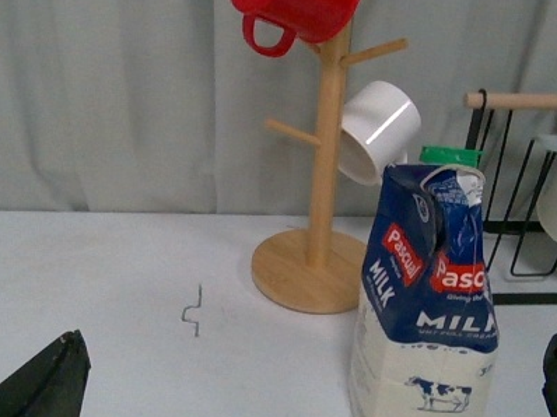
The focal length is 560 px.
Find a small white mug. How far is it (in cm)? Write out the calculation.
Pixel: (381, 119)
Edge pixels: (354, 181), (395, 86)
Size in pixels = sqrt((395 - 354)^2 + (181 - 86)^2) = 103 px
Actual size: about 9.1 cm
Depth = focal length * actual size / size in pixels = 560 * 9.1 / 103 = 49.5 cm
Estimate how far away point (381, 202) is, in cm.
34.5
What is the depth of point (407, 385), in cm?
32.5
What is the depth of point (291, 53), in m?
0.50
